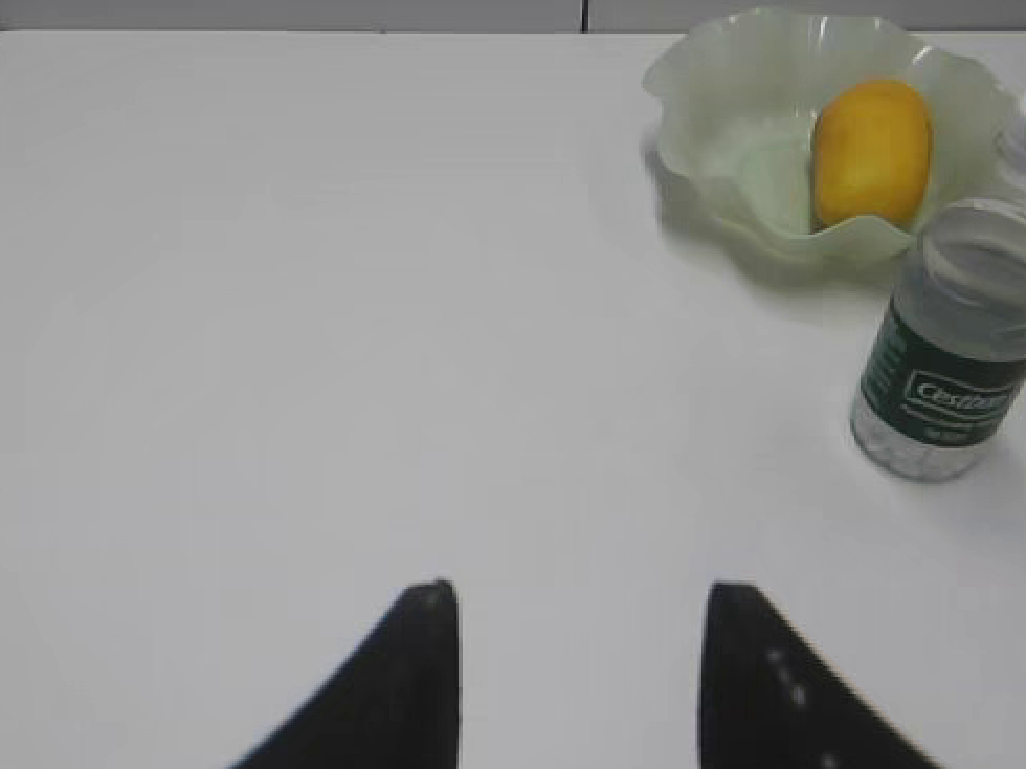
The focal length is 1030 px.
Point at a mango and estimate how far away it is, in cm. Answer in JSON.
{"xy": [874, 135], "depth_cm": 54.1}
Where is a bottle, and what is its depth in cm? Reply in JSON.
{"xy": [976, 304], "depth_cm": 37.9}
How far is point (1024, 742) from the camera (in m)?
0.369
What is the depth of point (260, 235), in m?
0.531
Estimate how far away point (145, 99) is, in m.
0.608
